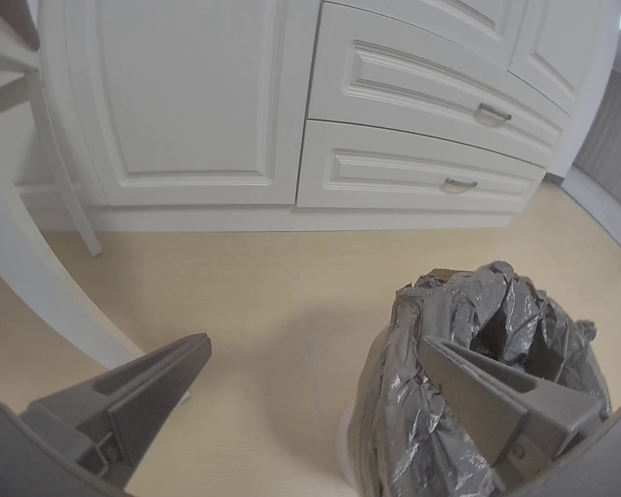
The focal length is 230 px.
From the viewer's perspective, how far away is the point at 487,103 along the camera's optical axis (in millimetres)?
344

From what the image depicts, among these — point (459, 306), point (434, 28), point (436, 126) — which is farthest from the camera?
point (436, 126)

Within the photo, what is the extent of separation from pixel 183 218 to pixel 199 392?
34.1 cm

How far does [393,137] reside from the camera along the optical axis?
15.21 inches

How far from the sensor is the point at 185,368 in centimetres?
7.8

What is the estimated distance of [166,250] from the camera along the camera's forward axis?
1.464 feet

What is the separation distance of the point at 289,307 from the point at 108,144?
0.439 metres

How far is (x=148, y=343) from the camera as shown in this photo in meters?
0.312

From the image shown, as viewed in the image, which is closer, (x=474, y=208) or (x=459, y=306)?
(x=459, y=306)

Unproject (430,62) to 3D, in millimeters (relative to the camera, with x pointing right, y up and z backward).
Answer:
(203, 309, -284)

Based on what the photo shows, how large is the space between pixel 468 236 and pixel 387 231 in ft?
0.936

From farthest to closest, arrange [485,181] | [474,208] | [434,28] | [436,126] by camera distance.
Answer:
[474,208]
[485,181]
[436,126]
[434,28]

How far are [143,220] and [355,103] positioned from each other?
0.492 meters

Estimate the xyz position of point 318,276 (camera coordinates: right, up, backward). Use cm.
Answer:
(1.7, -5.7, -46.1)

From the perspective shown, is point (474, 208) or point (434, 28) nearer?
point (434, 28)

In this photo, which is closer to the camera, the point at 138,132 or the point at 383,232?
the point at 138,132

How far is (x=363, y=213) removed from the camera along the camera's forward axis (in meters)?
0.528

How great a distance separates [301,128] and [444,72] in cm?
28.0

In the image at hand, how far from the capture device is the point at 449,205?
545 mm

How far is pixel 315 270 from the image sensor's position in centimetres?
47.2

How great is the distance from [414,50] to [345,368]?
0.521 meters

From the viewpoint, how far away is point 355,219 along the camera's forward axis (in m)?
0.538

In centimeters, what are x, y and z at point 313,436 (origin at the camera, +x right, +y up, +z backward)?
(0.3, -25.5, -26.5)
